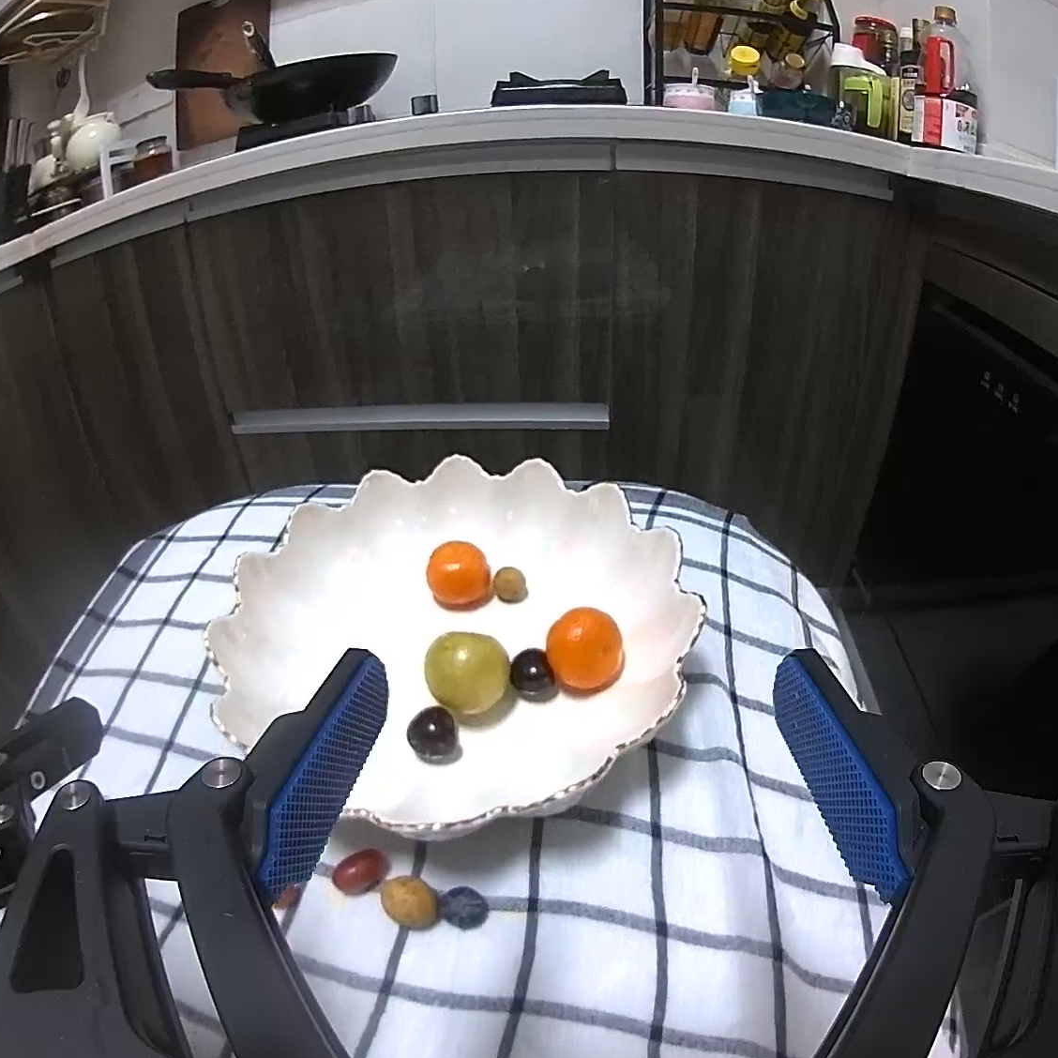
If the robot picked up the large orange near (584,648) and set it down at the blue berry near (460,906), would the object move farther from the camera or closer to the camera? closer
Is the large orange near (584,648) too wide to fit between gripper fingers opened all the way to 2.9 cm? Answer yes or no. yes
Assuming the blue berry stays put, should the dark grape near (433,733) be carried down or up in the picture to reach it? down
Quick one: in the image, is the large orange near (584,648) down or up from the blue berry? up
